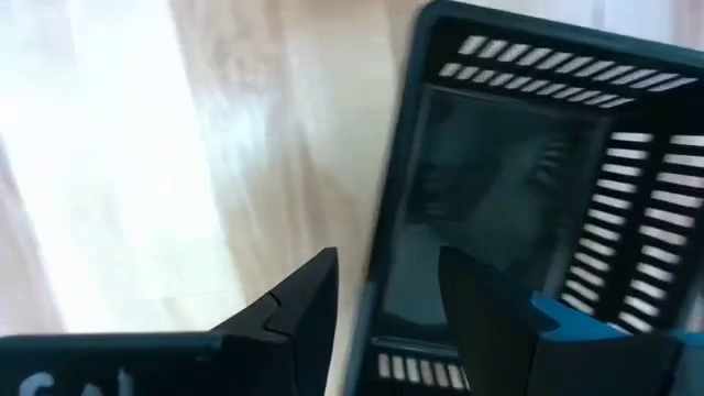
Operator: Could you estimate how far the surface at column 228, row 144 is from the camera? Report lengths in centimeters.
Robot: Its depth is about 16.4 cm.
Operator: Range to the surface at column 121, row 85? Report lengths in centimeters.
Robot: It's about 15.8 cm away.
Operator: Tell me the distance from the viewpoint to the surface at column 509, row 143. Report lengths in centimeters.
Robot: Close to 16.5 cm.
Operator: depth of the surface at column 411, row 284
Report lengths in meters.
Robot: Maybe 0.178 m.
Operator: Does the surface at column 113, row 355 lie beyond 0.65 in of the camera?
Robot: Yes
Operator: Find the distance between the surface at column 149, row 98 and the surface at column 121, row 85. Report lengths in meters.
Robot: My estimate is 0.013 m.
